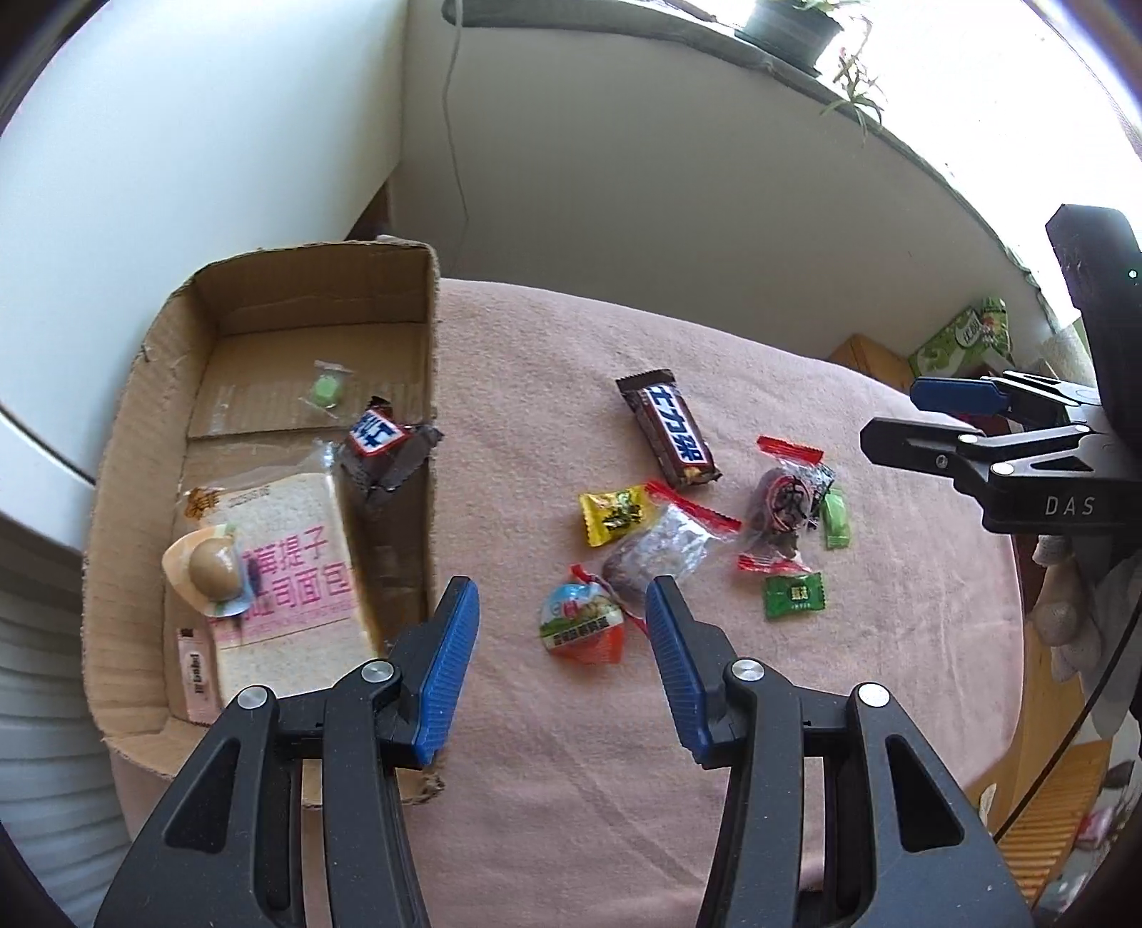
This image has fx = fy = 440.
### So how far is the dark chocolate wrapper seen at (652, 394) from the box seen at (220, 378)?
265 mm

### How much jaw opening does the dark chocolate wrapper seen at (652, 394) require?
29 mm

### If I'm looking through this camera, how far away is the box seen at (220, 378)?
204 mm

